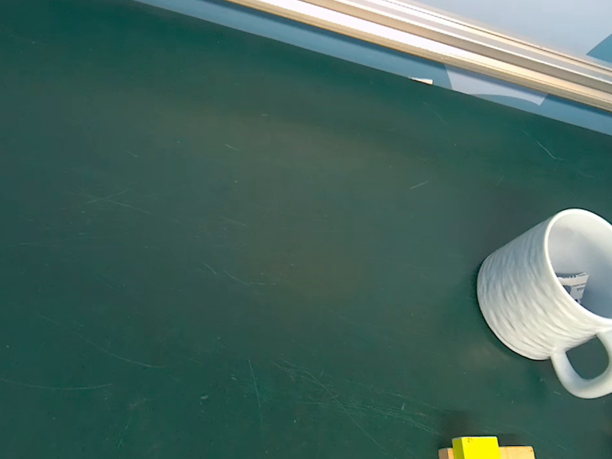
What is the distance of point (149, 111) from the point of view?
1.301ft

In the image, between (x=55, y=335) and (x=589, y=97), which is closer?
(x=55, y=335)

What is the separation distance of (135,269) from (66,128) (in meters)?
0.13

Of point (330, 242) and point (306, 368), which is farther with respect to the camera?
point (330, 242)

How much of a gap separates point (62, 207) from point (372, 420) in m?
0.28

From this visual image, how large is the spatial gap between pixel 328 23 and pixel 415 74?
0.453 feet

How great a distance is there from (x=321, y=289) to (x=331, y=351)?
48 millimetres

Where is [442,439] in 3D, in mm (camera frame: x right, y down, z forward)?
(105, 151, 325)

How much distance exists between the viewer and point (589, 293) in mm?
359

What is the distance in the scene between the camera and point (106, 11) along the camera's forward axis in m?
0.43

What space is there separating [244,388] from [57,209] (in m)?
0.19

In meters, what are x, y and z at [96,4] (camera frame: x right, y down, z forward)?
(-0.195, -0.195, 0.436)

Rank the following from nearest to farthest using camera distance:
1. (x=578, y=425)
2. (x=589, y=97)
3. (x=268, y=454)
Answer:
1. (x=268, y=454)
2. (x=578, y=425)
3. (x=589, y=97)

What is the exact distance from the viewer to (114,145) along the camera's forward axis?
1.226ft

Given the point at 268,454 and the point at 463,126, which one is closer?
the point at 268,454

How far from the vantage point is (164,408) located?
11.56 inches

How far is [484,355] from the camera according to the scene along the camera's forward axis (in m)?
0.36

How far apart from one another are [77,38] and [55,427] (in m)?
0.31

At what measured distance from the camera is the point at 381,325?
35.6cm

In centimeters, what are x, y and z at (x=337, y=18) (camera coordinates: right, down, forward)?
(2.9, -17.0, 39.6)

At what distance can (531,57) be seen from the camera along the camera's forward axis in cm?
42.0

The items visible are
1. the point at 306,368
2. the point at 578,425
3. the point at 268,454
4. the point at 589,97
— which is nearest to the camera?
the point at 268,454

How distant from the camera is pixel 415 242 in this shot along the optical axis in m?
0.40
